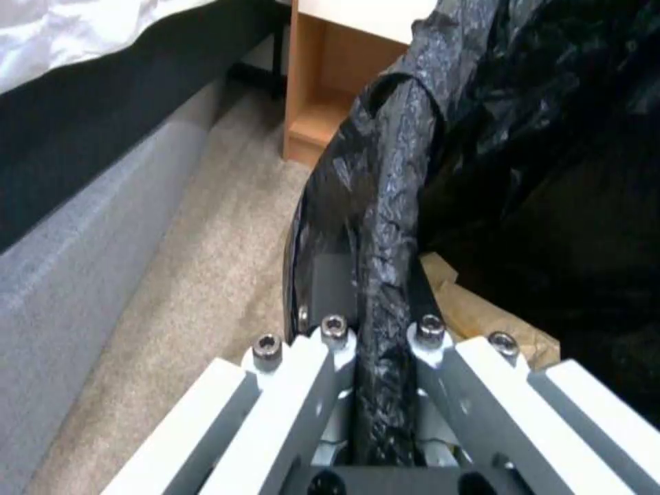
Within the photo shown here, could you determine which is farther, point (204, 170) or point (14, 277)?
point (204, 170)

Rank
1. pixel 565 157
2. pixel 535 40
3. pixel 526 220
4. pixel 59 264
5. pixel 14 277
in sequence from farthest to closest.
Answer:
pixel 59 264 > pixel 14 277 > pixel 526 220 > pixel 565 157 > pixel 535 40

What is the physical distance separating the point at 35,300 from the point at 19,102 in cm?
14.3

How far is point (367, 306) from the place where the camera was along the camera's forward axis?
3.75 inches

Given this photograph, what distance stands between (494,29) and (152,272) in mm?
574

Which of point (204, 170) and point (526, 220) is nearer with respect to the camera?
point (526, 220)

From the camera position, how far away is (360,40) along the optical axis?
0.98m

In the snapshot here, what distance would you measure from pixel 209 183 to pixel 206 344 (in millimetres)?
331

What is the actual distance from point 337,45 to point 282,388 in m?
1.04

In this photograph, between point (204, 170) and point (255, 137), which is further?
point (255, 137)

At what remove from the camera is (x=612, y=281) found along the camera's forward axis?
0.20 metres

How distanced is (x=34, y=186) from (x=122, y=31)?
14.8 centimetres

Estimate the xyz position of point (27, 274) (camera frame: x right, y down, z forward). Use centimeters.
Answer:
(-29.7, 2.2, 32.7)

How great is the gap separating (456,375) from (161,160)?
582 millimetres

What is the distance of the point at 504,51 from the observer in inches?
6.28

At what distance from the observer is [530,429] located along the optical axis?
60 mm

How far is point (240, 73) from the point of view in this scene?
3.628 ft

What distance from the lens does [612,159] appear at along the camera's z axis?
0.18 metres

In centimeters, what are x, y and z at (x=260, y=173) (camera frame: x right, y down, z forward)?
(-16.8, -13.0, 81.0)

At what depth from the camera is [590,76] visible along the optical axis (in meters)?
0.17

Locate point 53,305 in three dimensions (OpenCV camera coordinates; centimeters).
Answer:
(-29.7, 4.9, 35.7)

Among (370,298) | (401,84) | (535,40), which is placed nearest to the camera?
(370,298)

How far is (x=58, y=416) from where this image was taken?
0.39 m
